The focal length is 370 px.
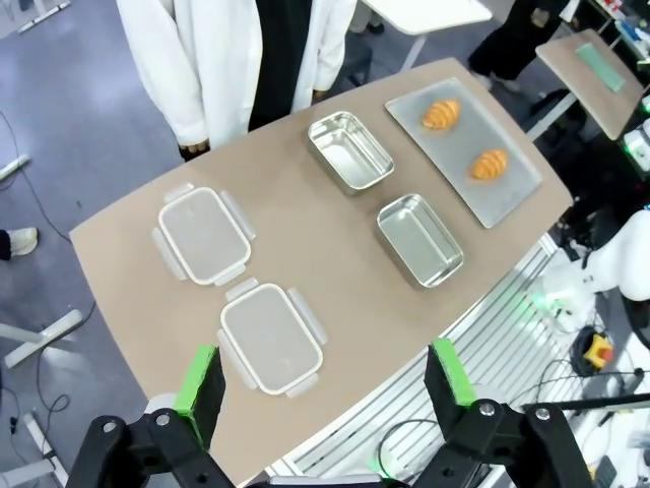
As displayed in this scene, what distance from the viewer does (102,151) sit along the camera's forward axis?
5.211 feet

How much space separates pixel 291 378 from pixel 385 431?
29.4 centimetres

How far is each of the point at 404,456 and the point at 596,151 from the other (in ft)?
6.49

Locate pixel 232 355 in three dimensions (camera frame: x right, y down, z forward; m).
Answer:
(-0.166, 0.190, 0.631)

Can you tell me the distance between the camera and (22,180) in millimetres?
1447

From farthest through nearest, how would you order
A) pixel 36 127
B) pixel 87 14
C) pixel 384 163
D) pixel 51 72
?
pixel 87 14 > pixel 51 72 > pixel 36 127 > pixel 384 163

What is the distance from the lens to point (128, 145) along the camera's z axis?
63.97 inches

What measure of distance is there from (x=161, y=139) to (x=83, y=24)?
1392mm

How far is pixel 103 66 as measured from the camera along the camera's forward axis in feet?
5.79

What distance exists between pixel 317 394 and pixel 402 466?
1.050 feet

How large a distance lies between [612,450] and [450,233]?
918 millimetres

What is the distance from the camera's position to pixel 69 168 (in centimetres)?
152.4

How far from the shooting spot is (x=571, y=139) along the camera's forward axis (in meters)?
2.10

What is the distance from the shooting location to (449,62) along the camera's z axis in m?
1.04

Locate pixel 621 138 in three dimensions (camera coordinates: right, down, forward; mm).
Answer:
(1530, -571, 1398)

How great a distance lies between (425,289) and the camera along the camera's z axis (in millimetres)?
745

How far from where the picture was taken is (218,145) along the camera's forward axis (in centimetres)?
83.0

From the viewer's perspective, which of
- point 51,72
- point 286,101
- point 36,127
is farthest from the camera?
point 51,72

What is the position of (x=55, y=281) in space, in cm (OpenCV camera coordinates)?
(-121.0, 14.2, 134.3)

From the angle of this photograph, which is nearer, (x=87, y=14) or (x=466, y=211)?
(x=466, y=211)

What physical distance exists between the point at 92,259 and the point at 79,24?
2409 millimetres

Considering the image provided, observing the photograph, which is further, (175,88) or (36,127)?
(36,127)

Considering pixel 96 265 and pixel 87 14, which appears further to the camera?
pixel 87 14
